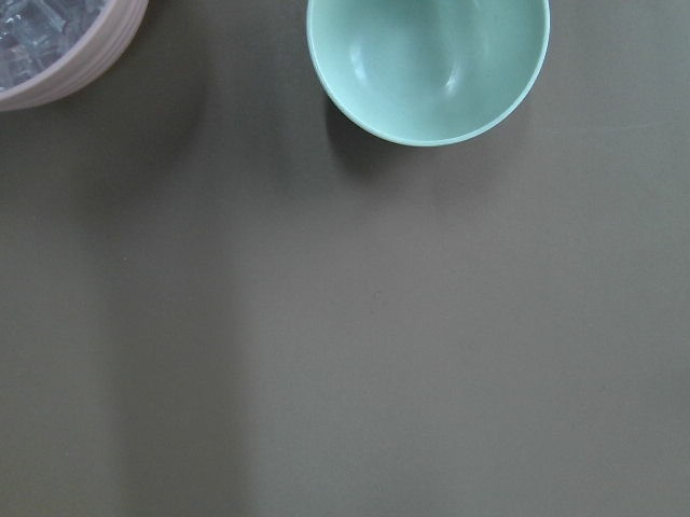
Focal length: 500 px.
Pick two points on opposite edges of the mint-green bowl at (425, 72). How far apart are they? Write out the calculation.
Actual size ≈ 12.4 cm
Opposite edges: (317, 73), (537, 73)
Size in the image = 537 - 317 = 220 px
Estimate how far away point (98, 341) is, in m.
0.34
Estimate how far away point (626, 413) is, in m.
0.35
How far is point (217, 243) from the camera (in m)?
0.34
